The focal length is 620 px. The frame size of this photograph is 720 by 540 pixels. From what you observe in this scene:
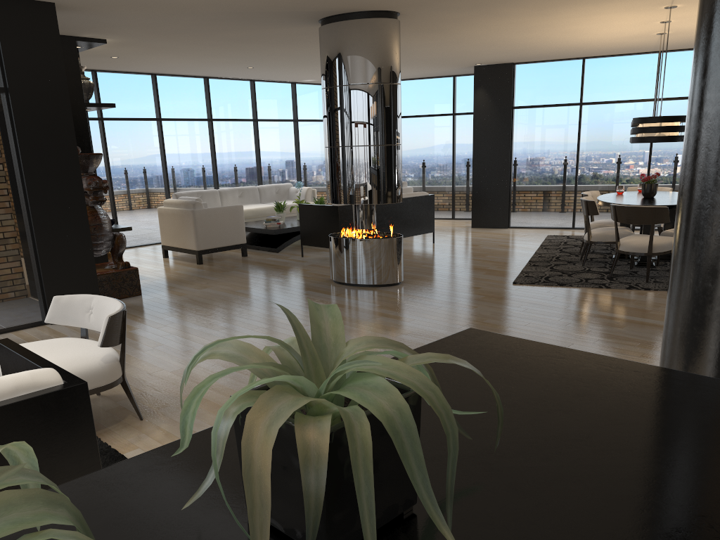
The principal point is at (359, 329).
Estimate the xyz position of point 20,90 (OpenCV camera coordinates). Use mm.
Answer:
(-2842, -2003, 5199)

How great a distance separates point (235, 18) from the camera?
615cm

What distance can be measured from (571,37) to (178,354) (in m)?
6.55

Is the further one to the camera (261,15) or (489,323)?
(261,15)

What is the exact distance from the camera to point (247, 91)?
11431 millimetres

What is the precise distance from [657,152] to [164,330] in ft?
27.4

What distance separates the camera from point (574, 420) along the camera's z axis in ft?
3.03

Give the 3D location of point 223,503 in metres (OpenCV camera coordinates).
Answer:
(-0.16, 0.21, 0.74)

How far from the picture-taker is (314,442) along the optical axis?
0.55 metres

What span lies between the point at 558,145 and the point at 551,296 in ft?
17.5

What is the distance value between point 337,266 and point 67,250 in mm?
2727

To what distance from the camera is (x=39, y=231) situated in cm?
550

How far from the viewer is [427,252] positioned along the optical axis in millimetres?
8909

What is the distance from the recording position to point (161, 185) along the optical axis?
34.6 feet

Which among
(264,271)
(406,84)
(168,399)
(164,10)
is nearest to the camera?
(168,399)

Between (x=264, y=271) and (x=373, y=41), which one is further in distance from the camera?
(x=264, y=271)

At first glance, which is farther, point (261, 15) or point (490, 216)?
point (490, 216)

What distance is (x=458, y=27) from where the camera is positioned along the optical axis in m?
7.04

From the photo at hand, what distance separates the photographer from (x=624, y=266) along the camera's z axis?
7302mm

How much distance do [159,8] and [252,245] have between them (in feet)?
14.2

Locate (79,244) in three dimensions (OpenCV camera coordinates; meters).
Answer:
(-2.61, -0.79, 5.76)

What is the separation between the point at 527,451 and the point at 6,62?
19.0 ft

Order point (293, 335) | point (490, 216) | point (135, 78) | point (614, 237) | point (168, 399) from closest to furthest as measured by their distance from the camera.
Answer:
point (168, 399)
point (293, 335)
point (614, 237)
point (135, 78)
point (490, 216)
